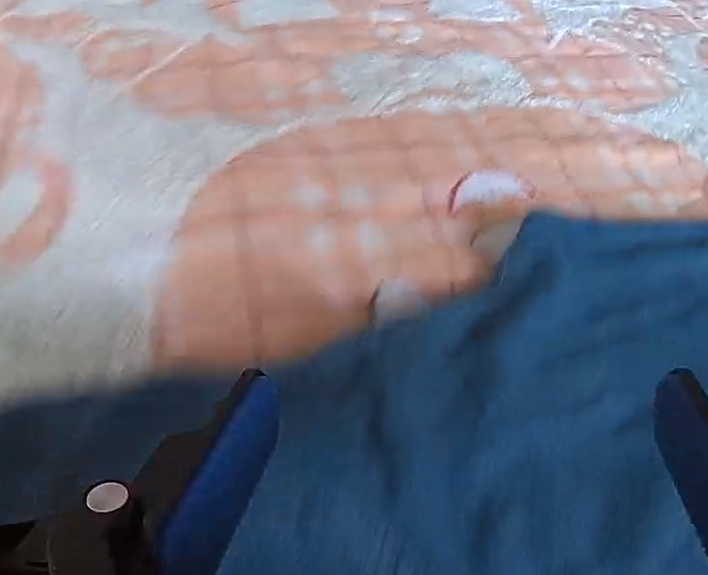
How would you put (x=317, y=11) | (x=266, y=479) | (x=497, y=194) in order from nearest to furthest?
(x=266, y=479), (x=497, y=194), (x=317, y=11)

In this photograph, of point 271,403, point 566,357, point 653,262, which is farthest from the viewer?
point 653,262

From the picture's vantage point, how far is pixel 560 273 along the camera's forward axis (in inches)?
7.81

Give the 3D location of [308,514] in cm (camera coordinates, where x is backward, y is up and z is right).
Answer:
(-13.7, -5.5, -1.3)

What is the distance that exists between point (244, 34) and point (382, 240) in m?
0.164

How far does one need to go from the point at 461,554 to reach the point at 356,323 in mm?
83

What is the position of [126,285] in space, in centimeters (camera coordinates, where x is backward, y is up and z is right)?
(-19.4, -0.1, -7.9)

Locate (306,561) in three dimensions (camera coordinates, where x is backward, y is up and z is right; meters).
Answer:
(-0.128, -0.064, -0.013)

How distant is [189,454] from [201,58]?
0.246 meters

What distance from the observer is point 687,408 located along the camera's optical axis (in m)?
0.088

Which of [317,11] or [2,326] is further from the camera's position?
[317,11]

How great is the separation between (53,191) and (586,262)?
0.210 meters

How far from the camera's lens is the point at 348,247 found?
211 millimetres

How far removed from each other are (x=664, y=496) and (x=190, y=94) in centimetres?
25.2

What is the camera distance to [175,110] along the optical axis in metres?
0.253

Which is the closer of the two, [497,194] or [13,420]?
[13,420]

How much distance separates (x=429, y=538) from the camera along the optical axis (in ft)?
0.447

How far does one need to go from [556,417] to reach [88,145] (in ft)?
0.700

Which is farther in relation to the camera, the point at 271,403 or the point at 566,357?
the point at 566,357

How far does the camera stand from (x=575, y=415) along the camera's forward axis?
6.42 inches

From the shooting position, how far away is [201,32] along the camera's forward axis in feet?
0.983

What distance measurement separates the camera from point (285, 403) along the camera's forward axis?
162mm

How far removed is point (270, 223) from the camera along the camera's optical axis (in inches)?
8.49
